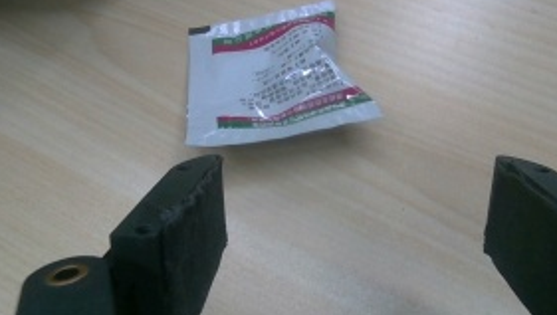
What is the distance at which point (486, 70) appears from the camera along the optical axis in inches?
7.36

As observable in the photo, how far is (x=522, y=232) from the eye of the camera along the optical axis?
0.266ft

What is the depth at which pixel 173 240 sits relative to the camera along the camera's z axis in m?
0.07

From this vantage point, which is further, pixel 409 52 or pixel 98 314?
pixel 409 52

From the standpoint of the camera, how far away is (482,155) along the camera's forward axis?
162 millimetres

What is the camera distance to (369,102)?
157mm

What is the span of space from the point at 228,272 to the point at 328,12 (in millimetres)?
122

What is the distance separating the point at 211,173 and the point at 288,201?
0.224 ft

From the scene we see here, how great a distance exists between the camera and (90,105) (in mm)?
183

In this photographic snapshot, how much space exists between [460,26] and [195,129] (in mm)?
138

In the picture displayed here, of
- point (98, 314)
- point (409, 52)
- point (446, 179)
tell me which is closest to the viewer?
point (98, 314)

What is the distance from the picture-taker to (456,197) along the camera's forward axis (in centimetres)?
15.3

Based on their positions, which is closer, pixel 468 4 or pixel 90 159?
pixel 90 159

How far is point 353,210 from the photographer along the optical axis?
152 mm

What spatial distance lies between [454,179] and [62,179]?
14.5cm

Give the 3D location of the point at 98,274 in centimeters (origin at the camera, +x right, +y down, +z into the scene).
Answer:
(-2.6, 1.7, 6.6)

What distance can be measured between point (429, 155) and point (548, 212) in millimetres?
91

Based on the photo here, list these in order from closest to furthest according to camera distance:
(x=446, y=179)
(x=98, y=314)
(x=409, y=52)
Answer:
(x=98, y=314)
(x=446, y=179)
(x=409, y=52)

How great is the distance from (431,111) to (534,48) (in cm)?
6.9

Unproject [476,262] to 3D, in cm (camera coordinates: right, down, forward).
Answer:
(6.7, 3.5, 13.9)

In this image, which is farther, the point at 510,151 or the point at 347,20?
the point at 347,20

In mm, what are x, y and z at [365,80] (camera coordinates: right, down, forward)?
(38, -34, 186)

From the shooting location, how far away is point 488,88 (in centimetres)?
18.1
